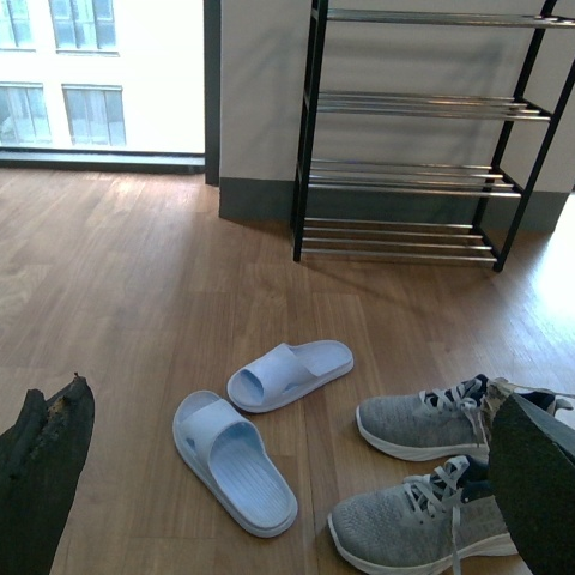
will need to grip the slide, how wide is it
Give it in inches. roughly 3.8 inches
real length of the slide? Give it in inches. It measures roughly 9.4 inches.
How far from the camera would you say the slide is? Give it in inches. Close to 25.4 inches.
Where along the depth axis is the sneakers, counting from the camera? Give it in inches. The depth is 26.8 inches.
